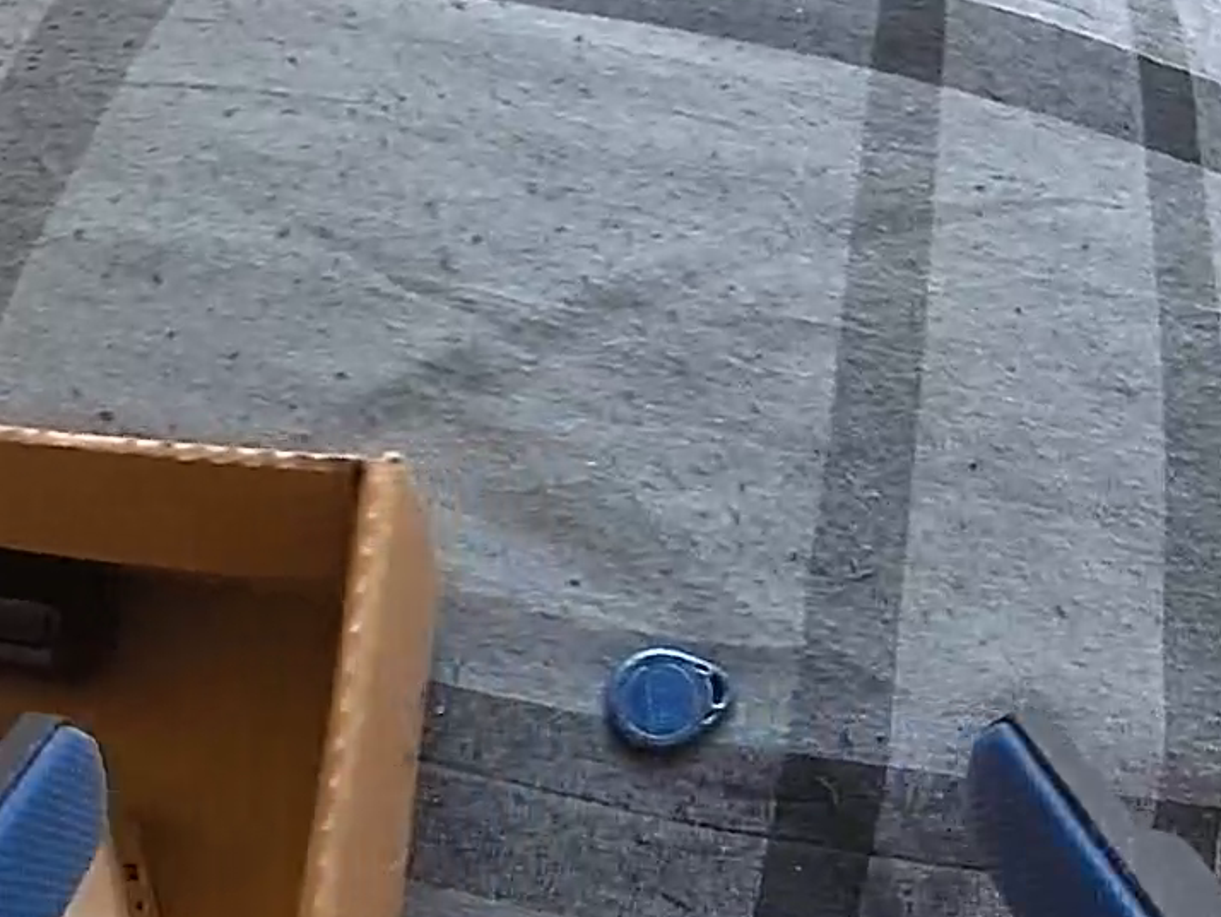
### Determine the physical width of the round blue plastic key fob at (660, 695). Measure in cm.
~3.0 centimeters.

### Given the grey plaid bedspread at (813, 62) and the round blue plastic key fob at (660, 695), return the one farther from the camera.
The grey plaid bedspread.

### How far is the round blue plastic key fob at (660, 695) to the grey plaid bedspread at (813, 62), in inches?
~9.3 inches.

